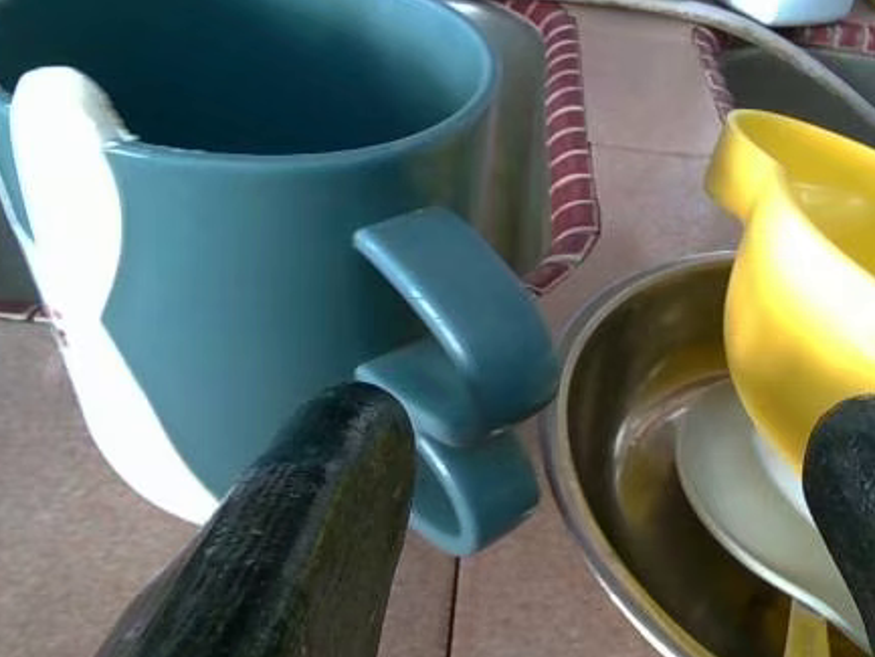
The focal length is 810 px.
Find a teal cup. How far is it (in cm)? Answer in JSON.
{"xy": [289, 255], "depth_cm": 10.9}
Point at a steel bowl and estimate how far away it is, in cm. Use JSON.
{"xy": [643, 346], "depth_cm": 20.5}
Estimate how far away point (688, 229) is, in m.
0.290
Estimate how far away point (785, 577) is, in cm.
14.9
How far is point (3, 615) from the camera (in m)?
0.150
